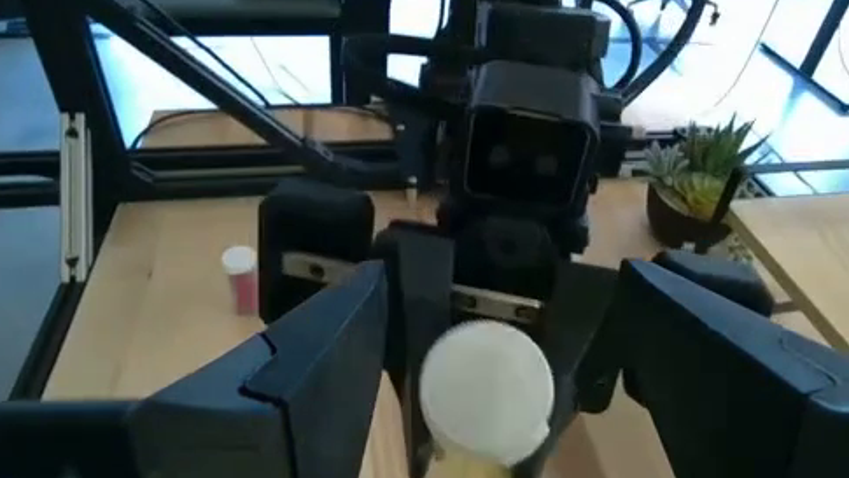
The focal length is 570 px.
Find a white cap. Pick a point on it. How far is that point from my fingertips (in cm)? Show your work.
Where the fingertips would meet: at (513, 281), depth ≈ 10.9 cm
White cap: at (487, 386), depth ≈ 10.8 cm
Forward = object depth − fingertip depth = 10.8 − 10.9 = -0.1 cm
Right of the fingertips ≈ -0.5 cm
Down from the fingertips ≈ 2.0 cm
Total distance = √(forward² + right² + down²) = √((-0.1)² + (-0.5)² + 2.0²) = 2.1 cm
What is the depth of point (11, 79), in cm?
229.6
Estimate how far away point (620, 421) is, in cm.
45.0
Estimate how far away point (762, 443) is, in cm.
6.4
